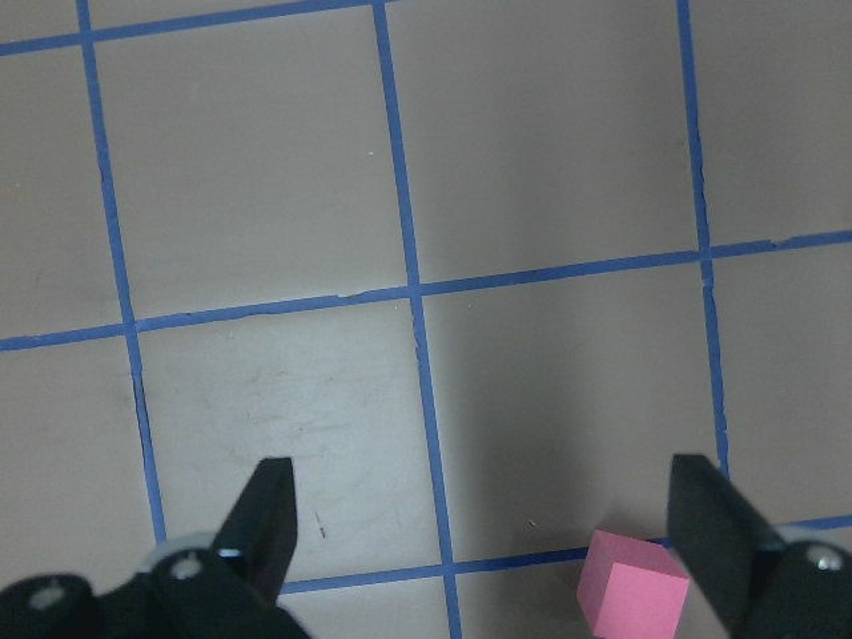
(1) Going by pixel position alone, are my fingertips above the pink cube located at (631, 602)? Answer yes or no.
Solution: yes
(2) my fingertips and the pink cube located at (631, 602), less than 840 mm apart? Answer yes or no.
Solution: yes
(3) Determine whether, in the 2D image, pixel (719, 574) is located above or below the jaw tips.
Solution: below
